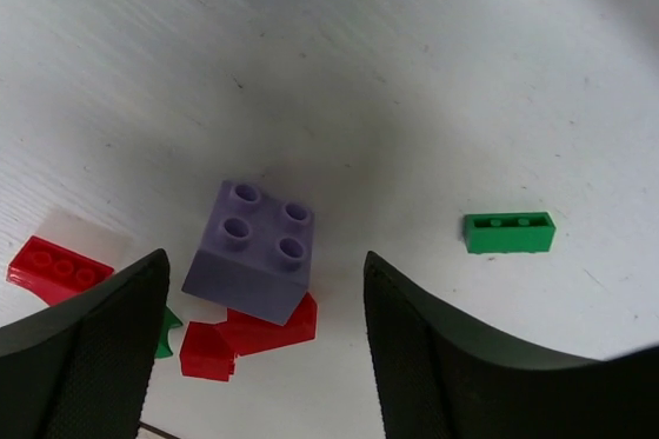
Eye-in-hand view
Grasp planning: width of the green brick at (x=488, y=232)? In cm, please.
=> Something like 1.2 centimeters.
How wide is the small red plastic brick at (x=206, y=357) from the gripper's point of view? In cm, please.
=> 2.1 centimeters, roughly.
What is the distance between the camera and the small red plastic brick at (x=206, y=357)? In cm, please.
=> Depth: 18.2 centimeters.
Guess the length of the green brick at (x=488, y=232). In cm, please.
=> Around 2.6 centimeters, longest side.
